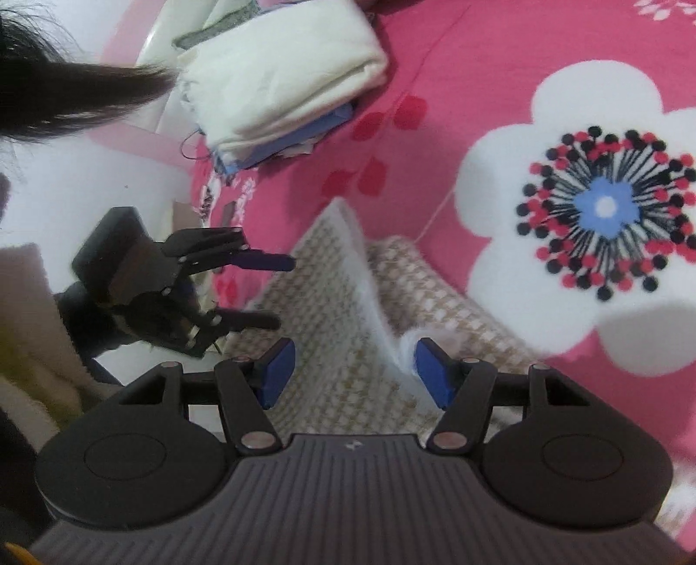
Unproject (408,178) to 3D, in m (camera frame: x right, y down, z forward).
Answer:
(0.060, -0.099, 0.313)

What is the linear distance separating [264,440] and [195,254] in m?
0.245

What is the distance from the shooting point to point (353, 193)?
37.3cm

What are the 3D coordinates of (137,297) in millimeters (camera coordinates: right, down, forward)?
(-172, 16, 225)

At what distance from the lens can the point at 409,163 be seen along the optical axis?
31.7 cm

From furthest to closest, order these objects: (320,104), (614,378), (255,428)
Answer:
(320,104), (614,378), (255,428)

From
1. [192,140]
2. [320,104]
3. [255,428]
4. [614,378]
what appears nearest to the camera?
[255,428]

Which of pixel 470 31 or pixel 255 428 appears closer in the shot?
pixel 255 428

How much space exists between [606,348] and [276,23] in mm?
546

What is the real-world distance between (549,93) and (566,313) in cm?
18.0

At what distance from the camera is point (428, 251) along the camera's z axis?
0.893ft

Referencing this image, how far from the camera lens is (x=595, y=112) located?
0.549ft

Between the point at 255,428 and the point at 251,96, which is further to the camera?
the point at 251,96

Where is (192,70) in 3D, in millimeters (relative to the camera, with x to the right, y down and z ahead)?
(-281, -372, 447)

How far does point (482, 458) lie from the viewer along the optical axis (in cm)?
5.1

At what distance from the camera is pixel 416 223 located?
29.3 centimetres

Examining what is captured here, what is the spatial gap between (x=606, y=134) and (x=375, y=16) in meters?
0.414

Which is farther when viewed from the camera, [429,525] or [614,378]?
[614,378]

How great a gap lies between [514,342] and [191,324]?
24.8 centimetres

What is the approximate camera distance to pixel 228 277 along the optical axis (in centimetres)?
59.6

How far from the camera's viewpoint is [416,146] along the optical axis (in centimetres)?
31.3

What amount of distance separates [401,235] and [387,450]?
0.864 feet

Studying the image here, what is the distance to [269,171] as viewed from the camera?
55.6cm
